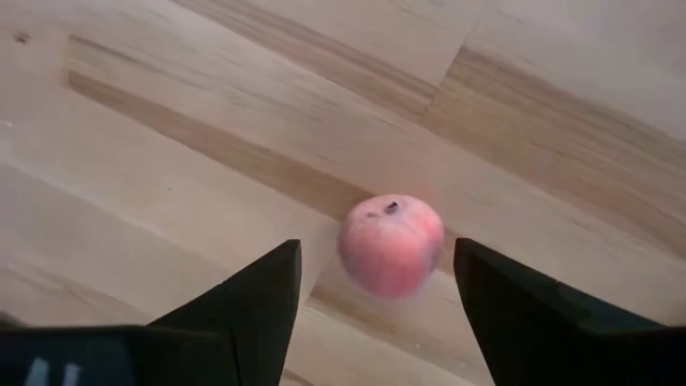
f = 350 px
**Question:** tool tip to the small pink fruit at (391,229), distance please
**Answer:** ~0.9 centimetres

